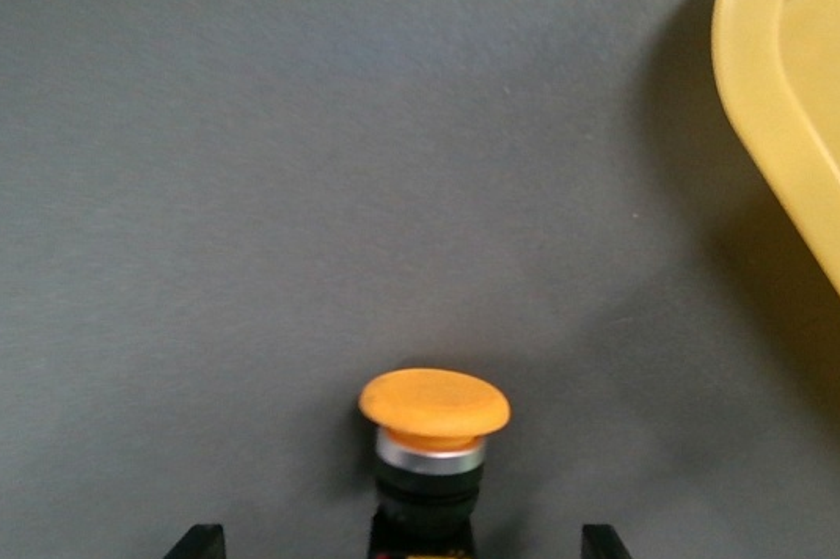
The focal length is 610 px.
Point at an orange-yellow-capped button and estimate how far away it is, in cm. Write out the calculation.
Location: (432, 409)
Edge pixels: (361, 409), (509, 409)
Apparent size = 509 - 361 = 148 px
True size: about 3.9 cm
Depth = focal length * true size / apparent size = 610 * 3.9 / 148 = 16.1 cm
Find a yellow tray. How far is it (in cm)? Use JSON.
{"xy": [820, 32], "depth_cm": 15.8}
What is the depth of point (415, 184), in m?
0.168
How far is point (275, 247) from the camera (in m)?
0.171
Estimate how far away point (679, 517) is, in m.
0.194
